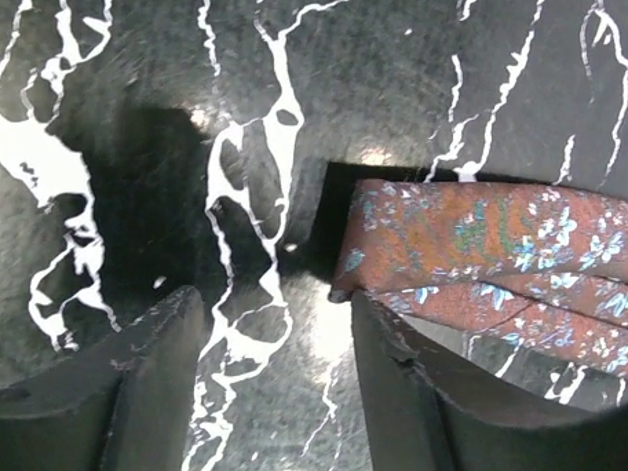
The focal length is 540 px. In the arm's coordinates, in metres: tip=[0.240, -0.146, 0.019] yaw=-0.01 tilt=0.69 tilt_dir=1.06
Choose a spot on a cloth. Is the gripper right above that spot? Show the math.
Cloth: at (595, 281)
Spot straight below the gripper: (263, 289)
Gap right in the picture ≈ 0.127 m
Gap up in the picture ≈ -0.010 m
Picture right, in the arm's axes = (cos(yaw), sin(yaw)) = (cos(-0.01), sin(-0.01)) = (1.000, -0.010)
Picture up, in the arm's axes = (-sin(yaw), cos(yaw)) = (0.010, 1.000)
Move = gap right · picture right + gap up · picture up = 0.127 · (1.000, -0.010) + (-0.010) · (0.010, 1.000) = (0.127, -0.011) m
New position = tip + move = (0.240, -0.146) + (0.127, -0.011) = (0.367, -0.157) m
Length of the move = √(0.127² + (-0.011)²) = 0.127 m
Lined up (within 0.02 m)? 0.127 ≥ 0.02, so no
